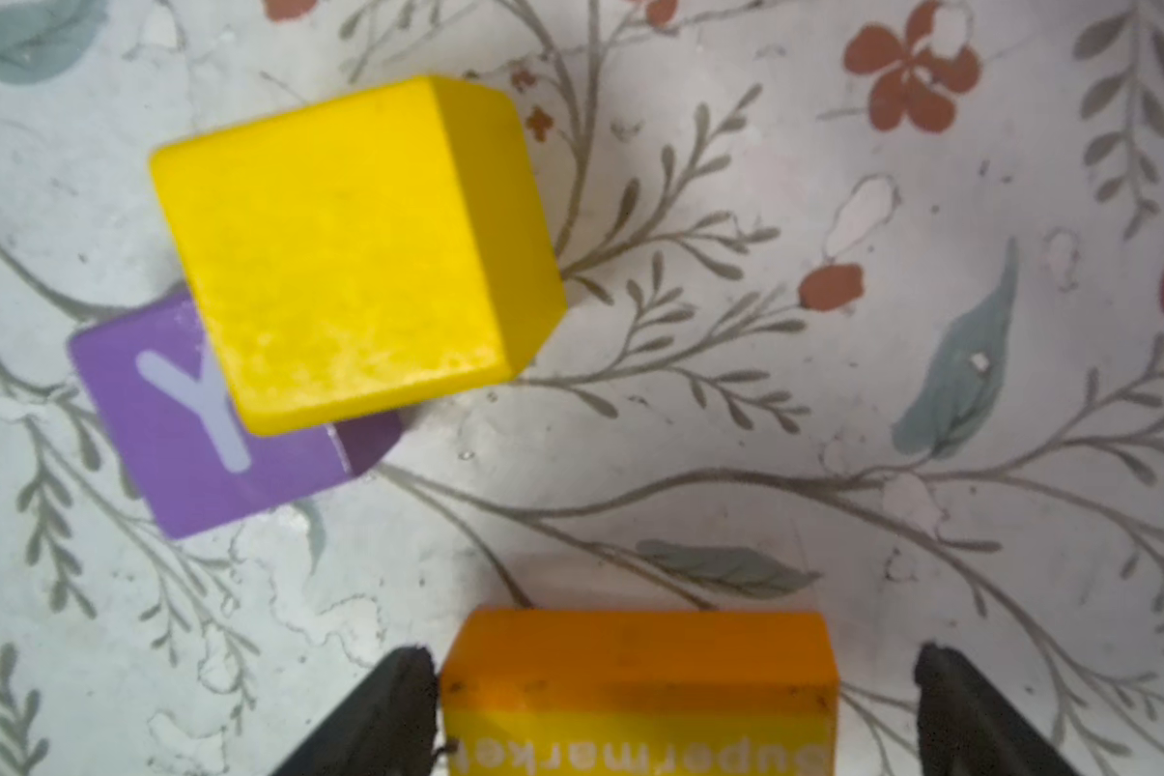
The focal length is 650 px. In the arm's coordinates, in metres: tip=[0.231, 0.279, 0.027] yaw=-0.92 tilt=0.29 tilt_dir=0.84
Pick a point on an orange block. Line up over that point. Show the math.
Orange block: pixel (629, 725)
Going straight down, the gripper lands at: (671, 685)
Error right in the image ≈ -0.006 m
Error up in the image ≈ -0.004 m
Image right, in the arm's axes = (cos(yaw), sin(yaw)) = (cos(-0.92), sin(-0.92)) = (0.606, -0.796)
Image up, in the arm's axes = (-sin(yaw), cos(yaw)) = (0.796, 0.606)
Move = error right × image right + error up × image up = -0.006 × (0.606, -0.796) + (-0.004) × (0.796, 0.606) = (-0.007, 0.002) m
New position = tip + move = (0.231, 0.279) + (-0.007, 0.002) = (0.224, 0.281) m
Length of the move = √((-0.007)² + 0.002²) = 0.007 m
Lined up already (within 0.02 m)? 0.007 < 0.02, so yes
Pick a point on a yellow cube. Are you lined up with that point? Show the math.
Yellow cube: pixel (358, 229)
Going straight down, the gripper lands at: (671, 685)
Error right in the image ≈ -0.029 m
Error up in the image ≈ 0.062 m
Image right, in the arm's axes = (cos(yaw), sin(yaw)) = (cos(-0.92), sin(-0.92)) = (0.606, -0.796)
Image up, in the arm's axes = (-sin(yaw), cos(yaw)) = (0.796, 0.606)
Move = error right × image right + error up × image up = -0.029 × (0.606, -0.796) + 0.062 × (0.796, 0.606) = (0.032, 0.061) m
New position = tip + move = (0.231, 0.279) + (0.032, 0.061) = (0.263, 0.340) m
Length of the move = √(0.032² + 0.061²) = 0.069 m
Lined up (within 0.02 m)? 0.069 ≥ 0.02, so no
